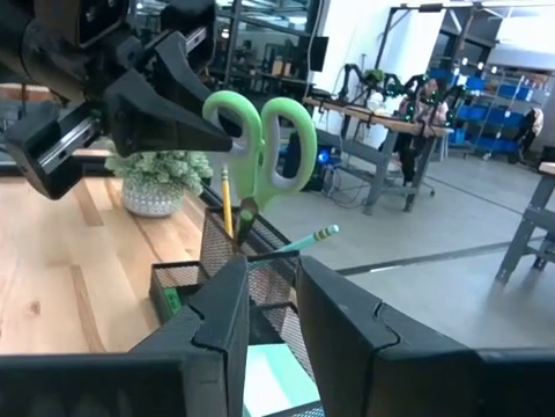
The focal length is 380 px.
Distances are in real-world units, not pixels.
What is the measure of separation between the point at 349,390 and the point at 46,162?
21.2cm

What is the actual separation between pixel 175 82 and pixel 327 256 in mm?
2300

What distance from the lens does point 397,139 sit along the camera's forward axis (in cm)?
358.3

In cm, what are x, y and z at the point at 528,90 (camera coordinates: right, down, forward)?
(340.0, -159.6, 536.0)

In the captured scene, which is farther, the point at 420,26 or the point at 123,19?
the point at 420,26

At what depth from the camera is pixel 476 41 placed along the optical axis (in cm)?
532.9

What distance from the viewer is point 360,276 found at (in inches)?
92.36

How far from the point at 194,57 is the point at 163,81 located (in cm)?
7.4

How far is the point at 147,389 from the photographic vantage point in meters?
0.034

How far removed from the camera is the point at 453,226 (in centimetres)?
363.2

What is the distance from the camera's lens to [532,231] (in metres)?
2.660

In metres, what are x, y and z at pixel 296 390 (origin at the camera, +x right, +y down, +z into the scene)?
(0.014, 0.141, 0.293)

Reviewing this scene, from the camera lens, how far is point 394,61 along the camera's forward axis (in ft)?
14.095

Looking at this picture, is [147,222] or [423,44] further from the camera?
[423,44]

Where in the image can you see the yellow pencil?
[226,202]

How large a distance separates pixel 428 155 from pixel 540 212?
1189 mm

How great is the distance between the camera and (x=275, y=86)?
470.2 cm
